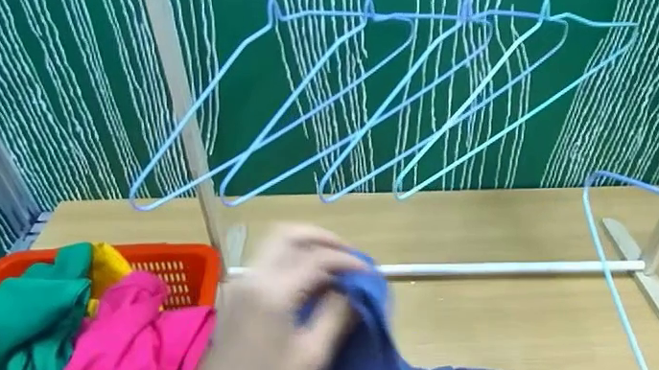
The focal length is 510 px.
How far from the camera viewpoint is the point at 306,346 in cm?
28.6

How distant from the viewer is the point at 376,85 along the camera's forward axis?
0.768m

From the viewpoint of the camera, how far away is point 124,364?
43.0cm

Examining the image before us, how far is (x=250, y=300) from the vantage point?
0.279m

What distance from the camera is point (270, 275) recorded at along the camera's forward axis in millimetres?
288

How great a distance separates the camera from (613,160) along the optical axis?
0.844 metres

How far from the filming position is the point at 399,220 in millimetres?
833
